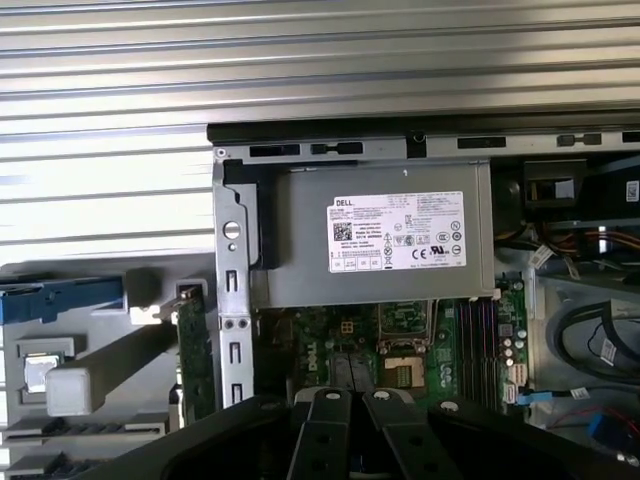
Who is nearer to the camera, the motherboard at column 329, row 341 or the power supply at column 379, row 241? The power supply
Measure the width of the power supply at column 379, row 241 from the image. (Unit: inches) About 3.1 inches
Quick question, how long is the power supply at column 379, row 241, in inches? About 4.7 inches
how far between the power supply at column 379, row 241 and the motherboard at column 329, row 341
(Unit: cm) About 16.5 centimetres
